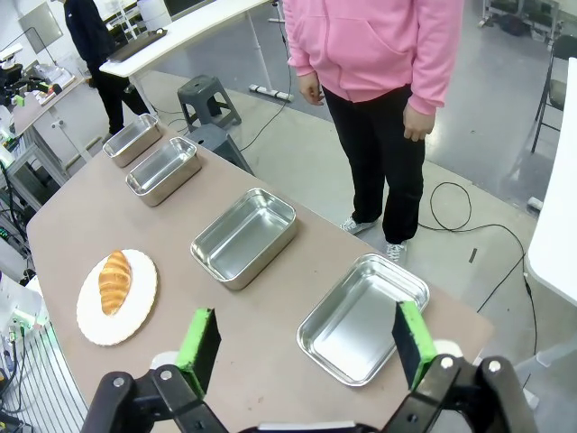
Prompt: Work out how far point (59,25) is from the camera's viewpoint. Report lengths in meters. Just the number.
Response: 4.10

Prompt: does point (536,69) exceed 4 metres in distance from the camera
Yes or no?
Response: no

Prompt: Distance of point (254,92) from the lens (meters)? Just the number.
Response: 2.77

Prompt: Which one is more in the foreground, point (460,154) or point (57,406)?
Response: point (57,406)

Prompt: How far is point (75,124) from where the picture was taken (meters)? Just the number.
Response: 3.40

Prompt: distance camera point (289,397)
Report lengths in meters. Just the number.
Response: 0.44

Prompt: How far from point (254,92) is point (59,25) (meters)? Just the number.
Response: 4.86

